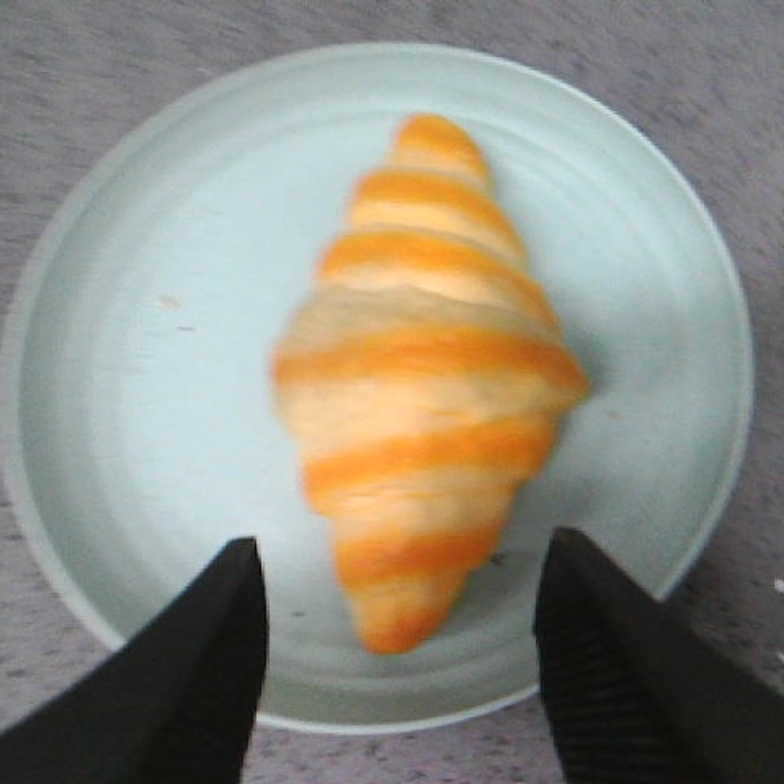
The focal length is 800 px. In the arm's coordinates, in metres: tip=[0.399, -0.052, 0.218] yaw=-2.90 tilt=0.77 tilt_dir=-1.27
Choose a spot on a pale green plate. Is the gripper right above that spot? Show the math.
Pale green plate: at (111, 361)
Going straight down, the gripper lands at: (434, 645)
Error right in the image ≈ -0.094 m
Error up in the image ≈ 0.085 m
Image right, in the arm's axes = (cos(yaw), sin(yaw)) = (cos(-2.90), sin(-2.90)) = (-0.971, -0.239)
Image up, in the arm's axes = (-sin(yaw), cos(yaw)) = (0.239, -0.971)
Move = error right × image right + error up × image up = -0.094 × (-0.971, -0.239) + 0.085 × (0.239, -0.971) = (0.112, -0.060) m
Target = tip + move = (0.399, -0.052) + (0.112, -0.060) = (0.511, -0.112) m
Length of the move = √(0.112² + (-0.060)²) = 0.127 m
Lined up (within 0.02 m)? 0.127 ≥ 0.02, so no
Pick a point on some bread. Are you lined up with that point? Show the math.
Bread: at (420, 384)
Going straight down, the gripper lands at: (434, 645)
Error right in the image ≈ 0.001 m
Error up in the image ≈ 0.057 m
Image right, in the arm's axes = (cos(yaw), sin(yaw)) = (cos(-2.90), sin(-2.90)) = (-0.971, -0.239)
Image up, in the arm's axes = (-sin(yaw), cos(yaw)) = (0.239, -0.971)
Move = error right × image right + error up × image up = 0.001 × (-0.971, -0.239) + 0.057 × (0.239, -0.971) = (0.013, -0.056) m
Target = tip + move = (0.399, -0.052) + (0.013, -0.056) = (0.412, -0.108) m
Length of the move = √(0.013² + (-0.056)²) = 0.057 m
Lined up (within 0.02 m)? 0.057 ≥ 0.02, so no
